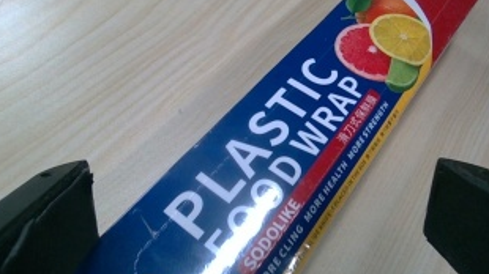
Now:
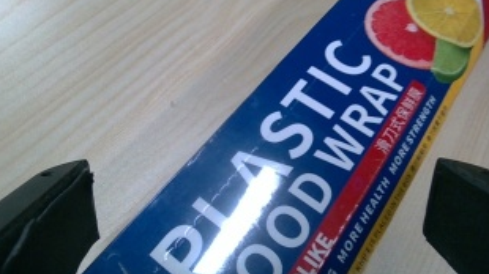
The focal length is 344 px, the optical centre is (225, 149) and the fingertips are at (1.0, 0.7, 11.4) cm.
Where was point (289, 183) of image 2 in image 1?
[269, 163]
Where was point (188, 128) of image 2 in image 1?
[193, 131]
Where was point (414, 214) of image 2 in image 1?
[382, 202]
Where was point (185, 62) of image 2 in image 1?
[191, 77]
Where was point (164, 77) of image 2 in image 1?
[174, 89]
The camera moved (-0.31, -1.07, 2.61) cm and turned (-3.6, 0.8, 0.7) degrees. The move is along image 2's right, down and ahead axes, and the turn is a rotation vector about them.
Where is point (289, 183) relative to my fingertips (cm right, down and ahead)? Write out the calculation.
In image 1: (269, 163)
Lens distortion: small
Corrected for the turn = (269, 163) rotated by (3.6, -0.8, -0.7) degrees = (264, 141)
Disparity in y = 141 − 183 = -42 px
Pixels from centre = 141 − 149 = -8 px
Depth = (focal length × move down − pixels from centre × move ahead) / disparity = (344 × (-1.07) − (-8) × 2.61) / (-42) = (-368.08 − (-20.88)) / (-42) = -347.2 / (-42) = 8.3 cm
Right of the camera = (x − centre x) × depth / focal length = (289 − 225) × 8.3 / 344 = 1.5 cm
Down from the camera = (y − centre y) × depth / focal length = (183 − 149) × 8.3 / 344 = 0.8 cm
From the fingertips = (right, down, depth) − fingertips = (1.5, 0.8, 8.3) − (1.0, 0.7, 11.4) = (0.5, 0.1, -3.1) cm
Would closing now pinch that exact spot? maybe
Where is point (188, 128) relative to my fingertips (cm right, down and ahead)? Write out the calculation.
In image 1: (193, 131)
Lens distortion: small
Corrected for the turn = (193, 131) rotated by (3.6, -0.8, -0.7) degrees = (188, 110)
Disparity in y = 110 − 128 = -18 px
Pixels from centre = 110 − 149 = -39 px
Depth = (focal length × move down − pixels from centre × move ahead) / disparity = (344 × (-1.07) − (-39) × 2.61) / (-18) = (-368.08 − (-101.79)) / (-18) = -266.29 / (-18) = 14.8 cm
Right of the camera = (x − centre x) × depth / focal length = (188 − 225) × 14.8 / 344 = -1.6 cm
Down from the camera = (y − centre y) × depth / focal length = (128 − 149) × 14.8 / 344 = -0.9 cm
From the fingertips = (right, down, depth) − fingertips = (-1.6, -0.9, 14.8) − (1.0, 0.7, 11.4) = (-2.6, -1.6, 3.4) cm
Would closing now pinch that exact spot? no
